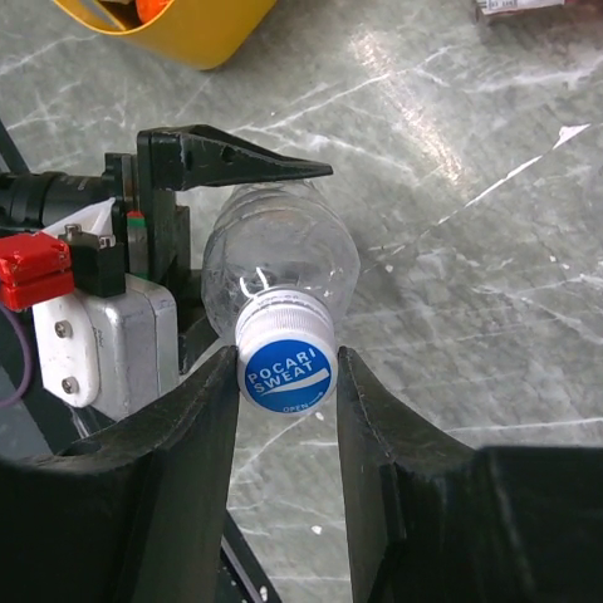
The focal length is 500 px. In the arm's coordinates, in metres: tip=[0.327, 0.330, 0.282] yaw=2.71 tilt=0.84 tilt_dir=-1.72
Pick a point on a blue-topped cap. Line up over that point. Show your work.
Blue-topped cap: at (287, 367)
Going straight down, the gripper lands at: (286, 360)
Gap right in the image ≈ 0.004 m
Gap up in the image ≈ 0.001 m
Image right, in the arm's axes = (cos(yaw), sin(yaw)) = (cos(2.71), sin(2.71)) = (-0.908, 0.418)
Image up, in the arm's axes = (-sin(yaw), cos(yaw)) = (-0.418, -0.908)
Move = gap right × image right + gap up × image up = 0.004 × (-0.908, 0.418) + 0.001 × (-0.418, -0.908) = (-0.004, 0.001) m
Target = tip + move = (0.327, 0.330) + (-0.004, 0.001) = (0.323, 0.331) m
Distance to move = √((-0.004)² + 0.001²) = 0.004 m
Lined up to begin with (within 0.02 m)? 0.004 < 0.02, so yes
